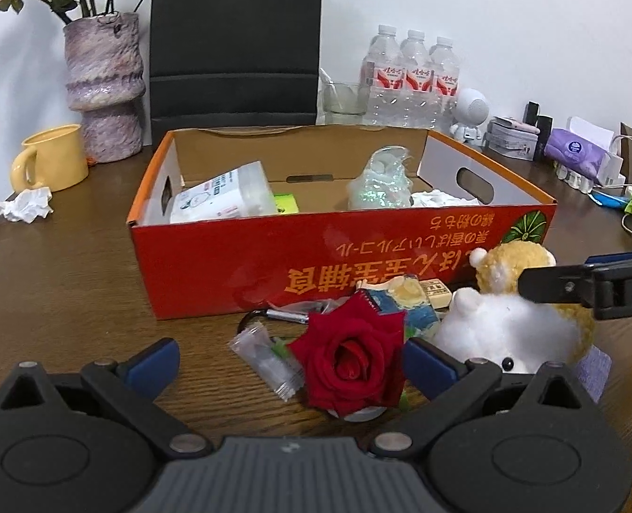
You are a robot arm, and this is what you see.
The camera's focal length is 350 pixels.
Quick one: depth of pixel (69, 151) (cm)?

37.2 cm

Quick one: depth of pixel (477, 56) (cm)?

61.9 cm

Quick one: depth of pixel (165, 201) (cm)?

27.0 cm

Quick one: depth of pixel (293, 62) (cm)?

46.1 cm

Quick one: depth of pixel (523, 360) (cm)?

14.4 cm

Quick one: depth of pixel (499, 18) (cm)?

57.3 cm

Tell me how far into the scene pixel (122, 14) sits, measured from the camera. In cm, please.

36.5 cm

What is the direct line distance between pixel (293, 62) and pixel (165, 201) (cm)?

32.2 cm

